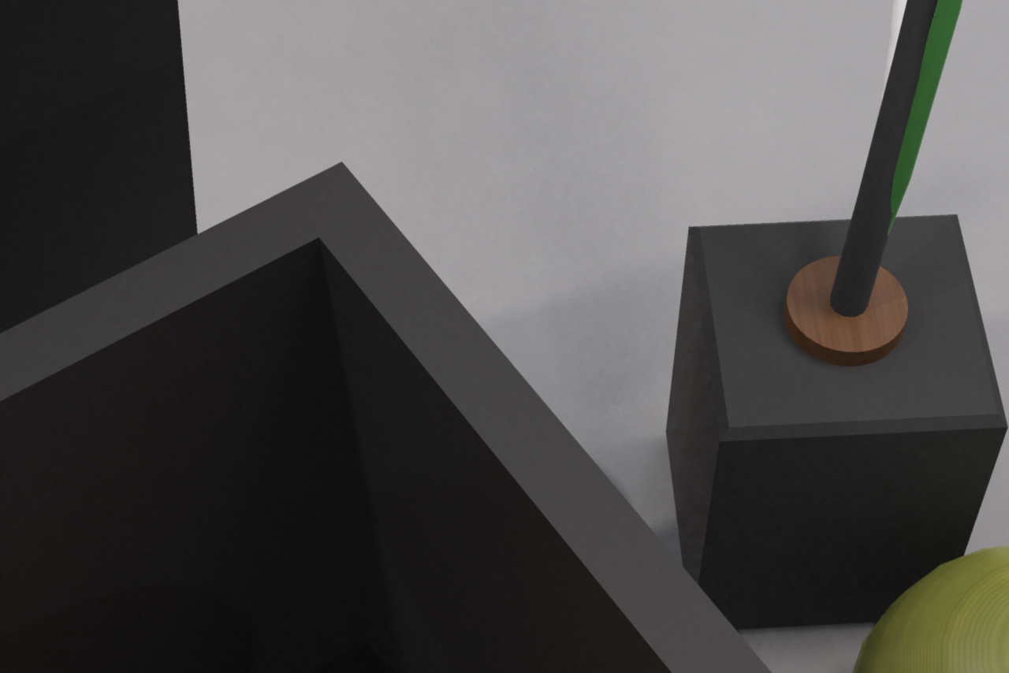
> What's the depth of the point at x=412, y=541 in this frame (centimeters)? No need to be exact.
38 cm
> So how far away from us is the point at x=966, y=484 in this picture (centimeters)? No need to be exact.
45 cm
> Say the depth of the point at x=847, y=130. I need it in centimeters. No need to be exact.
59 cm
> How long would a straight line from the point at x=412, y=541 to the point at x=161, y=346 be (centimeters)? No need to be exact.
7 cm
> Which is closer to the camera if you compare the point at x=15, y=297 and the point at x=161, y=346?
the point at x=161, y=346
> Let me know whether the point at x=233, y=503 is farther from the camera than 80 cm.
no
> Depth to the point at x=61, y=274, please. I need it in centimeters. No need to be exact.
43 cm
